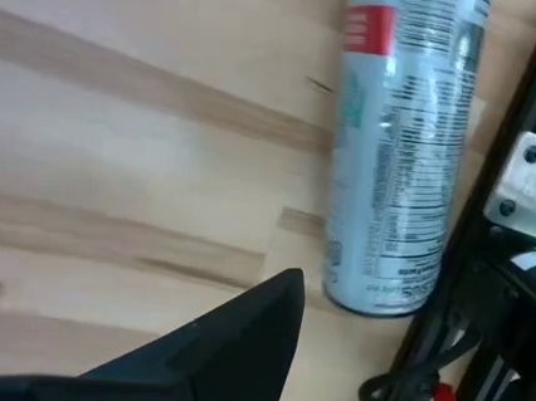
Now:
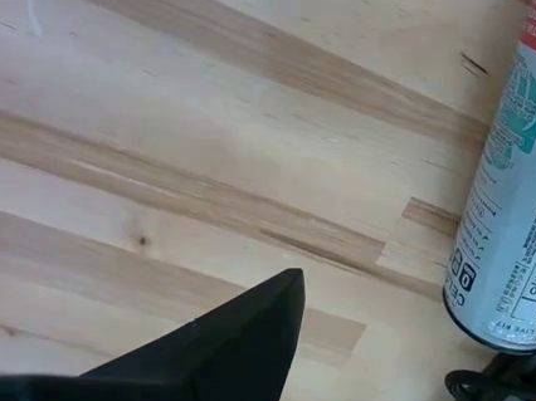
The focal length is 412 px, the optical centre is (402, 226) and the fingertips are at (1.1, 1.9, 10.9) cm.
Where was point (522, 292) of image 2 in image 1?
[381, 250]
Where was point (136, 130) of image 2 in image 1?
out of view
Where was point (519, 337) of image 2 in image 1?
[387, 298]
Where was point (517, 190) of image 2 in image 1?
[357, 160]
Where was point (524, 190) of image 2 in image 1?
[361, 158]
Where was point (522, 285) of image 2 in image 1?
[380, 244]
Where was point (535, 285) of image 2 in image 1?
[389, 242]
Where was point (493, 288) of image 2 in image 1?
[358, 254]
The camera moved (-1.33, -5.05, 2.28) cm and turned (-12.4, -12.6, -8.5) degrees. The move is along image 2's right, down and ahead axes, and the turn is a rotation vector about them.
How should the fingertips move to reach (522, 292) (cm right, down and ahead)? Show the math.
In image 1: (381, 250)
Lens distortion: small
With the camera's turn undone = (381, 250) rotated by (12.4, 12.6, 8.5) degrees = (476, 163)
Parallax in y = 163 - 292 = -129 px
Pixels from centre = 163 - 226 = -63 px
Depth = (focal length * move down - pixels from centre * move ahead) / parallax = (412 * (-5.05) - (-63) * 2.28) / (-129) = (-2080.6 - (-143.64)) / (-129) = -1936.96 / (-129) = 15.0 cm
Right of the camera = (x - centre x) * depth / focal length = (522 - 402) * 15.0 / 412 = 4.4 cm
Down from the camera = (y - centre y) * depth / focal length = (292 - 226) * 15.0 / 412 = 2.4 cm
From the fingertips = (right, down, depth) - fingertips = (4.4, 2.4, 15.0) - (1.1, 1.9, 10.9) = (3.3, 0.5, 4.1) cm
Between the fingers? no
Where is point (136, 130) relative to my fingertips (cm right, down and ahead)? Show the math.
In image 1: out of view, so can't triangulate
Depth ~ 18.0 cm
Right of the camera ~ -11.8 cm
Down from the camera ~ -4.2 cm
From the fingertips = (right, down, depth) - fingertips = (-11.8, -4.2, 18.0) - (1.1, 1.9, 10.9) = (-12.9, -6.1, 7.1) cm
Between the fingers? no
